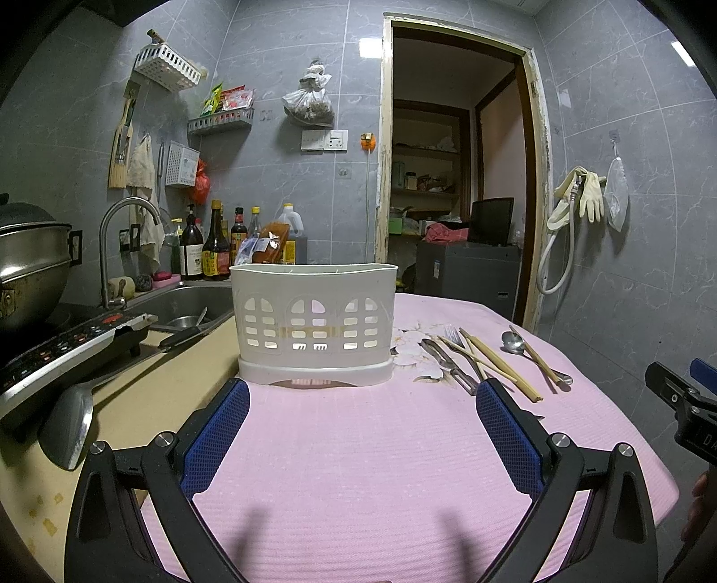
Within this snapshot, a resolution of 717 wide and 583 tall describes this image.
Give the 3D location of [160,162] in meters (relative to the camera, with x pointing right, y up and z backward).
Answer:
(-0.681, 0.477, -0.660)

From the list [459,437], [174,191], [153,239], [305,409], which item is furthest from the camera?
[174,191]

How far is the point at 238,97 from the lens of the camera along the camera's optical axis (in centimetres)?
76.8

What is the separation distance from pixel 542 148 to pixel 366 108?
2.585 feet

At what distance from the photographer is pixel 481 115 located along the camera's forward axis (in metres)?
1.70

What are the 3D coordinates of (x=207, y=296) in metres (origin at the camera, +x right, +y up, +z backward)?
(-0.473, 0.019, -0.760)

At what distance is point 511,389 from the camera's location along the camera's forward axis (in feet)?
0.94

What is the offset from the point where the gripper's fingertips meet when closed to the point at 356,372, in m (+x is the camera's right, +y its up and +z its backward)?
(-0.004, -0.043, -0.168)

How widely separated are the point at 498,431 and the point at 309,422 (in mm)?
188

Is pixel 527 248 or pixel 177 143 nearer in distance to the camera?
pixel 177 143

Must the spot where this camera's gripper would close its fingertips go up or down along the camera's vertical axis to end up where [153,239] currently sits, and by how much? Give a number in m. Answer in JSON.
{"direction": "up", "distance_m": 0.222}

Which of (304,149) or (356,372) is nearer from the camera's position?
(356,372)

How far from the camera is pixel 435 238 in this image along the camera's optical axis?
1.96 metres

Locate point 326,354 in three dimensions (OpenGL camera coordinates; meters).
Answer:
(-0.036, -0.056, -0.290)

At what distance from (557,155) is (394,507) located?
1371 millimetres

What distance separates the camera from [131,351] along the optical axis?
0.947 ft

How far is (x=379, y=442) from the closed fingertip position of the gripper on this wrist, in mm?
116

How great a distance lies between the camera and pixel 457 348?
0.41 m

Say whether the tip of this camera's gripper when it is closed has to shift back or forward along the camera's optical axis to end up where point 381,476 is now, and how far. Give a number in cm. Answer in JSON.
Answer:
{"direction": "forward", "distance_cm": 4.2}

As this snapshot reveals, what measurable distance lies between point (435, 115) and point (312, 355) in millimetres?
2464

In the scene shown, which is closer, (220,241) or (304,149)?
(220,241)

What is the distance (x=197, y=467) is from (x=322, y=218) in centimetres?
98.0

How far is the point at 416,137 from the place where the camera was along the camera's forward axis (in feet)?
6.77

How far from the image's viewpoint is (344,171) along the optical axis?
92.5 cm

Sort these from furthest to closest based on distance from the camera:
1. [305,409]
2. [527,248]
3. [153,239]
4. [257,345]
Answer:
1. [527,248]
2. [153,239]
3. [257,345]
4. [305,409]

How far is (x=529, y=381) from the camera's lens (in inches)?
11.65

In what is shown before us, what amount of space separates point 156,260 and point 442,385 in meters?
0.84
